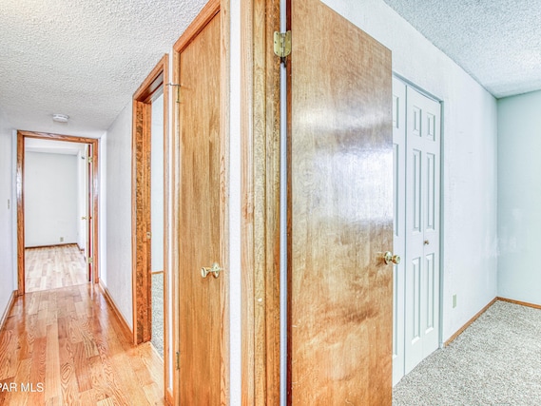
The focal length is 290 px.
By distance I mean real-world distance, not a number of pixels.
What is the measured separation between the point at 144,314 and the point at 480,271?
105 inches

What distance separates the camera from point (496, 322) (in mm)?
1982

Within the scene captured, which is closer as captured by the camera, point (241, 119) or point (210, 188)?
point (241, 119)

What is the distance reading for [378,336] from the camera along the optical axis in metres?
1.24

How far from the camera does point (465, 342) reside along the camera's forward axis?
2080 mm

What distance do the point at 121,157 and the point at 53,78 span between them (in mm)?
900

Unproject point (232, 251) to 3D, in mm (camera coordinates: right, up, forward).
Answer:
(-133, -171, 1021)

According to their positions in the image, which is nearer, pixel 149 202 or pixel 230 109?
pixel 230 109

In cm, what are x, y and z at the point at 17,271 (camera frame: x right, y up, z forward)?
(-306, -83, 361)

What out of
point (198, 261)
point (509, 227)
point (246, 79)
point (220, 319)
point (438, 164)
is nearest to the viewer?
point (246, 79)

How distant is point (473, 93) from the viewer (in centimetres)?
211

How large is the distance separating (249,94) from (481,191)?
192 cm

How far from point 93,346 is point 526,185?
317 cm

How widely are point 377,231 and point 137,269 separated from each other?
1.97m

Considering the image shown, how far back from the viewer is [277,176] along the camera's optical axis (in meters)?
0.94

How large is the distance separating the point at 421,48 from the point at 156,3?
159cm

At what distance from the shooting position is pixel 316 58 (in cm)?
98

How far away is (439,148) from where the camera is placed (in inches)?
80.1

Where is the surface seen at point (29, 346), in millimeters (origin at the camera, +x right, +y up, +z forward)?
(-1942, -1161, 2400)

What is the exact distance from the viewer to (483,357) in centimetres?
191

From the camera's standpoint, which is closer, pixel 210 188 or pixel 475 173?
pixel 210 188

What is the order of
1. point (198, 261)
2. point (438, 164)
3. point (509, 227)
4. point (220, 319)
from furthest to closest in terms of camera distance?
point (438, 164) > point (509, 227) > point (198, 261) > point (220, 319)

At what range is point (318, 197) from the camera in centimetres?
98
